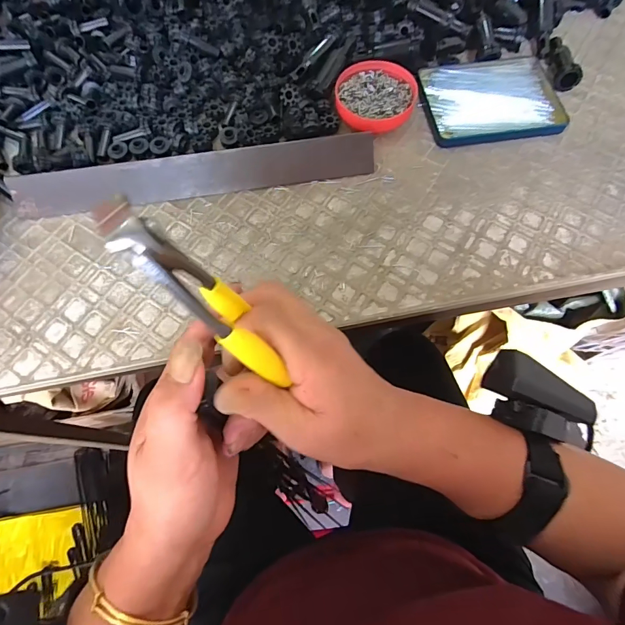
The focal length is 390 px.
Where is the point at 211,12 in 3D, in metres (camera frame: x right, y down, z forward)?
(-0.105, -0.311, 0.407)

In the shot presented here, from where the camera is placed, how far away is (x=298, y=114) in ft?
1.227

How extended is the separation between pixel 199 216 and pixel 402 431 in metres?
0.250

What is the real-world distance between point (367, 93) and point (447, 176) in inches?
4.81

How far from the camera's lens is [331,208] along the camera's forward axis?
353 millimetres

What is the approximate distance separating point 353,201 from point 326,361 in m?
0.205

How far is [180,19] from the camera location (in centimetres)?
40.1

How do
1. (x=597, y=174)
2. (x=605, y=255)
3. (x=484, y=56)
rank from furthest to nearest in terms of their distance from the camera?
(x=484, y=56) → (x=597, y=174) → (x=605, y=255)

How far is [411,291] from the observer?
1.053 ft

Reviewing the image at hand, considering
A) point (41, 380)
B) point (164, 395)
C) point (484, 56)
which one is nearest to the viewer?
point (164, 395)

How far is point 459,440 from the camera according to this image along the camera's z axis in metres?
0.227

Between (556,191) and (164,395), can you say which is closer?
(164,395)

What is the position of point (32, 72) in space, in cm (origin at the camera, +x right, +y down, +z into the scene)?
(-28.5, -24.4, 39.9)

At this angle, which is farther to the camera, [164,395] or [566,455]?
[566,455]

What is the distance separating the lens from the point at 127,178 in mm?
346

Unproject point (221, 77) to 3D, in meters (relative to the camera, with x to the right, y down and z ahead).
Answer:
(-0.090, -0.231, 0.385)

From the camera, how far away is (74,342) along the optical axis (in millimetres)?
307

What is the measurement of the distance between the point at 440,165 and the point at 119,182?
0.293 metres

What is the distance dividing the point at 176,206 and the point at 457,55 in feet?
1.145

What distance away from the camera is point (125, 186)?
1.144 ft

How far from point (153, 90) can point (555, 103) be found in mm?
403

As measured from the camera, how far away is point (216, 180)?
1.166ft

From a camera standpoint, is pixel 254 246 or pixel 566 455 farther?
pixel 254 246
